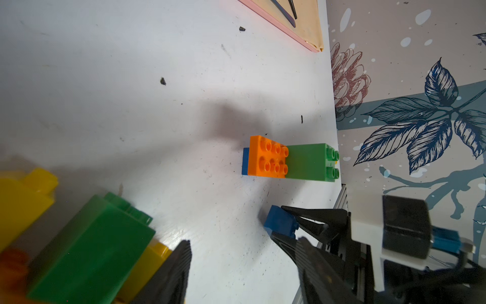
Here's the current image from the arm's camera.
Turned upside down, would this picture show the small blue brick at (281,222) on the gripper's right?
no
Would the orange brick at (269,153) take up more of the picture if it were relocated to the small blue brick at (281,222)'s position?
no
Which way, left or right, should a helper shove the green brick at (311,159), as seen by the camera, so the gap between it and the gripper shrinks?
left
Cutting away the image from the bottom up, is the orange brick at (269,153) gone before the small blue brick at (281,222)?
no
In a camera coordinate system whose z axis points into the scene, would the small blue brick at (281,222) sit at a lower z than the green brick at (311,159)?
no
